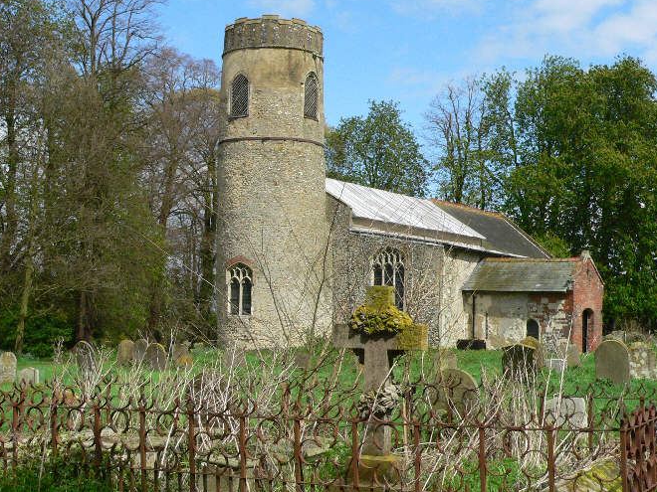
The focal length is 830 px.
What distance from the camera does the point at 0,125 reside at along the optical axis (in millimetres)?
25726

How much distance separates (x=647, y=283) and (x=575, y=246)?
15.0ft

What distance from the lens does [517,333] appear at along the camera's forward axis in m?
27.9

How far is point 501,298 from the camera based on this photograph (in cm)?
2841

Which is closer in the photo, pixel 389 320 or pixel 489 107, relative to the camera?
pixel 389 320

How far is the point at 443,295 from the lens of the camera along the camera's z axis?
27.4 metres

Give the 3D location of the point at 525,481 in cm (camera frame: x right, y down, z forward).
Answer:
(164, 196, 687)

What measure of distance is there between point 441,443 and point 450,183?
37.6 meters

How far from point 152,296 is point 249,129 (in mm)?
6988

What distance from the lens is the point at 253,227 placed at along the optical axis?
86.3 feet

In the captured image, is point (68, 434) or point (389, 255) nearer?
point (68, 434)

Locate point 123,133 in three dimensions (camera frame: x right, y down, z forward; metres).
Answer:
(-6.97, -3.83, 28.40)

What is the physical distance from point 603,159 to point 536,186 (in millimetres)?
3735

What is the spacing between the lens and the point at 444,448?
6798 millimetres

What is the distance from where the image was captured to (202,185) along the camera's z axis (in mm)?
33978

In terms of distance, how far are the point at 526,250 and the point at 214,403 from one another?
28.4 m

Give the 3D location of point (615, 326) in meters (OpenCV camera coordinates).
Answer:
(12.57, 3.53, 35.98)

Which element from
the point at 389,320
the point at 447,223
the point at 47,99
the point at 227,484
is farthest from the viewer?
the point at 447,223

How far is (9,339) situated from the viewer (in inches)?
1031

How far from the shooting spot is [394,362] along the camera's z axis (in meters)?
8.49

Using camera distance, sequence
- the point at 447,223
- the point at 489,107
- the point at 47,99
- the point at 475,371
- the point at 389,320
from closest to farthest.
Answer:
the point at 389,320, the point at 475,371, the point at 47,99, the point at 447,223, the point at 489,107

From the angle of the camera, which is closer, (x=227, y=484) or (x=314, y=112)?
(x=227, y=484)

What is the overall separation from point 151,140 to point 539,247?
55.9 ft
